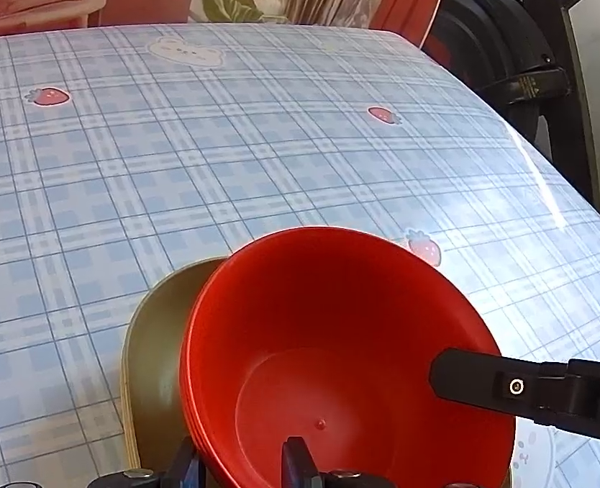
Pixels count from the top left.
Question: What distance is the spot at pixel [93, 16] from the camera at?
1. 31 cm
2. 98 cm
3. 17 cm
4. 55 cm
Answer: 4

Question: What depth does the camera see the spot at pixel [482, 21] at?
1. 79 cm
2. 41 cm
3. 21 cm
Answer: 1

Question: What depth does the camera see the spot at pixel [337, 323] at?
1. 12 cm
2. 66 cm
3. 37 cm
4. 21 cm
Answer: 4

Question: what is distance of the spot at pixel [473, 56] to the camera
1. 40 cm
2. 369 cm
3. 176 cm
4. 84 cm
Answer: 4

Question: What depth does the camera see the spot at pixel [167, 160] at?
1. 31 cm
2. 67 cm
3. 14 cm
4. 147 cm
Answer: 1

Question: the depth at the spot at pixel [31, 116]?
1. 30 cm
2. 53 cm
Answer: 1

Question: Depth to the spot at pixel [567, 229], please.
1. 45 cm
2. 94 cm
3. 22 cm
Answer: 1

